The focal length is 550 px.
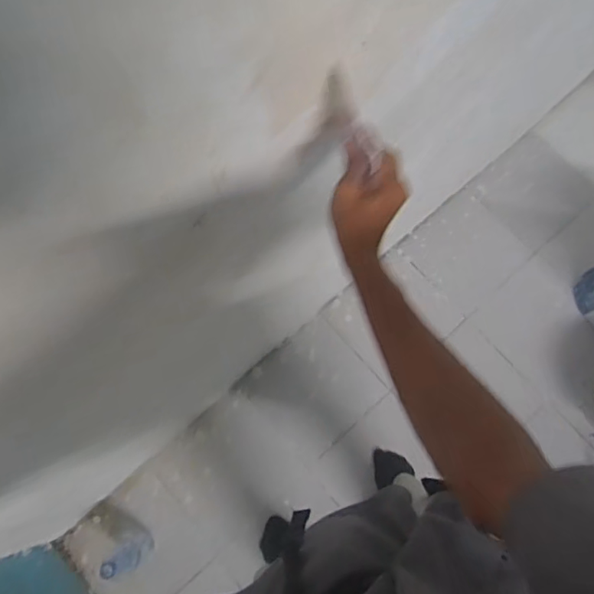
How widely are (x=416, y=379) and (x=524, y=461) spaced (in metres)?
0.109

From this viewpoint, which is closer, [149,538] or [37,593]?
[37,593]

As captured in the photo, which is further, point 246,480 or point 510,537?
point 246,480

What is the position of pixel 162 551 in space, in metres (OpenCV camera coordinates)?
(-0.312, 0.590, 1.352)

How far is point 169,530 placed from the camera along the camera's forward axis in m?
1.362

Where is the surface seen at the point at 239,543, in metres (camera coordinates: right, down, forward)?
(-0.134, 0.586, 1.376)

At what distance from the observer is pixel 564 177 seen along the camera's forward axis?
161.8cm

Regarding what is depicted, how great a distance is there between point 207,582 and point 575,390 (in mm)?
1046

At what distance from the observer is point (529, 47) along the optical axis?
64.10 inches

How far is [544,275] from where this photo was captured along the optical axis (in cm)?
158.6

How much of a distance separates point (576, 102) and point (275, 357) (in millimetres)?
1337

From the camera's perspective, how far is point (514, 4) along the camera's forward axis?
5.294 feet

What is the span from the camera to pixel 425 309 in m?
1.510

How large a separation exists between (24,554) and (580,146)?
6.354 feet

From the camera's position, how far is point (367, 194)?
1.720ft

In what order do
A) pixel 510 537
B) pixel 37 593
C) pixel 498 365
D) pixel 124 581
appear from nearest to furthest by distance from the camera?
pixel 510 537
pixel 37 593
pixel 124 581
pixel 498 365

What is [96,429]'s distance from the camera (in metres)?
0.993

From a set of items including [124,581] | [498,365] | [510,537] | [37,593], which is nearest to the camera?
[510,537]

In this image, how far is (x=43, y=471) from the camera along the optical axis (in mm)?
914

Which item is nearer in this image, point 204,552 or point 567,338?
point 204,552

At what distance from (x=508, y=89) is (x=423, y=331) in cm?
139.7

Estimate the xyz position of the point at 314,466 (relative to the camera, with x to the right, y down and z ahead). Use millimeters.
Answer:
(47, 419, 1415)

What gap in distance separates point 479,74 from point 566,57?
0.967 ft
